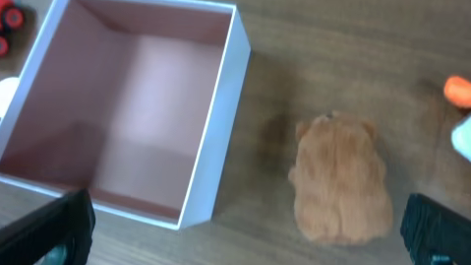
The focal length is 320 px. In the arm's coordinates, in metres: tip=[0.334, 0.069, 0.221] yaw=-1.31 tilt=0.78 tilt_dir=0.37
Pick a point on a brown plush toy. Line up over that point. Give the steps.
Brown plush toy: pixel (342, 204)
Spot straight below the gripper: (279, 205)
Gap right in the image ≈ 0.051 m
Gap up in the image ≈ 0.001 m
Image right, in the arm's axes = (cos(yaw), sin(yaw)) = (cos(-1.31), sin(-1.31)) = (0.258, -0.966)
Image up, in the arm's axes = (-sin(yaw), cos(yaw)) = (0.966, 0.258)
Move = gap right × image right + gap up × image up = 0.051 × (0.258, -0.966) + 0.001 × (0.966, 0.258) = (0.014, -0.049) m
Goal = tip + move = (0.334, 0.069) + (0.014, -0.049) = (0.348, 0.020) m
Distance to move = √(0.014² + (-0.049)²) = 0.051 m
Lined up already (within 0.02 m)? 0.051 ≥ 0.02, so no
